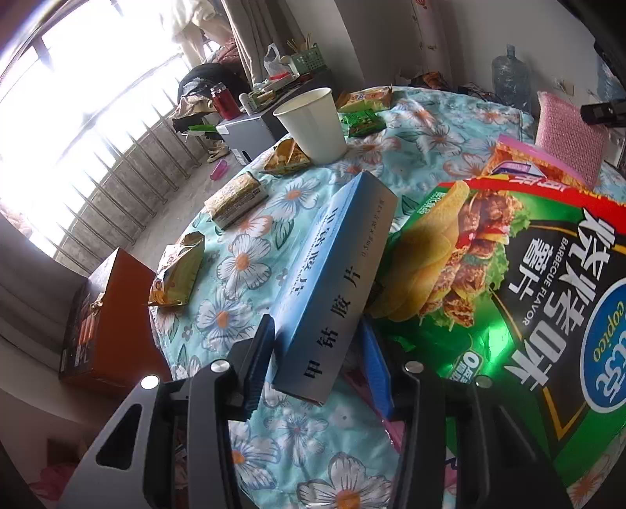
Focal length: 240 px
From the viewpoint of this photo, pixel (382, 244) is 0.129m away.
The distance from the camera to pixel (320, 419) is 0.136m.
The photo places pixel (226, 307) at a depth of 0.208m.
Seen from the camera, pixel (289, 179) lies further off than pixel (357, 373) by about 0.135m.
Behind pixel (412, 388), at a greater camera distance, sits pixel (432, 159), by 0.156m.
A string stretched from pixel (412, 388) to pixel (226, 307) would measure 0.180m.
